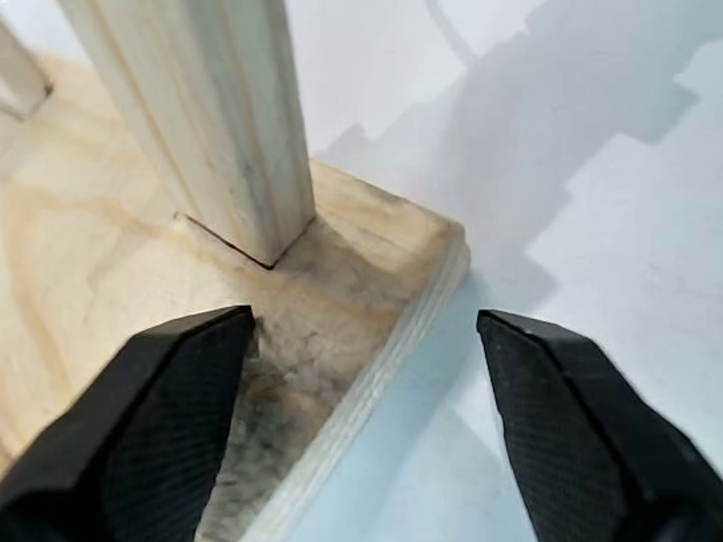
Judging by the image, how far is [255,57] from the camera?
2.73 inches

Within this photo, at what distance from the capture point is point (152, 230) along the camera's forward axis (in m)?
0.122

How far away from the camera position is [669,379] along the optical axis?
4.01 inches

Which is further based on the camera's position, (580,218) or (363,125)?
(363,125)

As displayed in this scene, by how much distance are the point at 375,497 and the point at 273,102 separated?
0.096 metres

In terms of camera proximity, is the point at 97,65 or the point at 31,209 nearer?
the point at 97,65

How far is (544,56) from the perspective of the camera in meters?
0.161

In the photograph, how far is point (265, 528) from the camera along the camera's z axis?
0.278 ft

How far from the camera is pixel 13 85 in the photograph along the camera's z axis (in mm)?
155

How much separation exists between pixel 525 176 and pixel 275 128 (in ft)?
0.305

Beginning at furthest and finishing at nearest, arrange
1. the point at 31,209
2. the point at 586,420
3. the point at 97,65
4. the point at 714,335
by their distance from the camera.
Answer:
the point at 31,209 → the point at 714,335 → the point at 97,65 → the point at 586,420

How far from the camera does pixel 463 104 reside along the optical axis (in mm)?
160

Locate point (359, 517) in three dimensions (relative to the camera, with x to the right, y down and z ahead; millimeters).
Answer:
(-1, 63, 100)

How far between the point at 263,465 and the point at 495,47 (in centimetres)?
17.4

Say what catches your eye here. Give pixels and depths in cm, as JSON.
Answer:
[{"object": "seat board", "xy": [59, 278], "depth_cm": 12.3}]

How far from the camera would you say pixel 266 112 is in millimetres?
77

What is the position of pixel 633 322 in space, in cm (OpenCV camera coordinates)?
(7.4, 1.4, 11.0)

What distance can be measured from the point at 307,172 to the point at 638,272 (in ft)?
0.317
